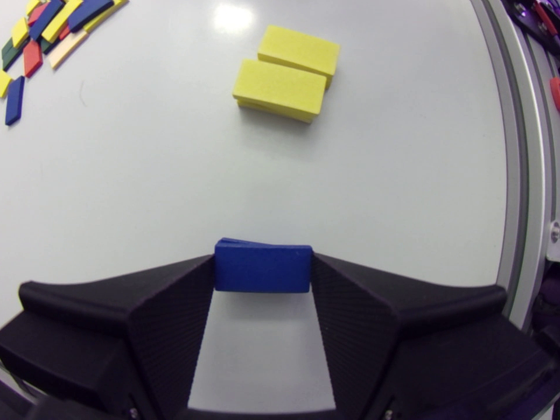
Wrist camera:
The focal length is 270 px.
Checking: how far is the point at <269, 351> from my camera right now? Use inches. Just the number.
5.6
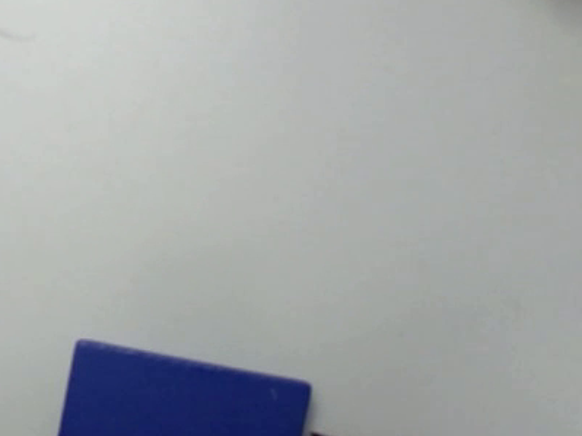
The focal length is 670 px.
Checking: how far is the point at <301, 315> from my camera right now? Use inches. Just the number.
4.7
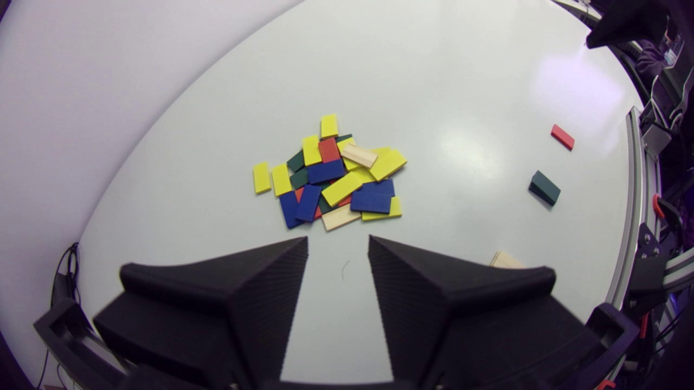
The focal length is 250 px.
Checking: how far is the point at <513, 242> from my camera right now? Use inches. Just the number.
8.1
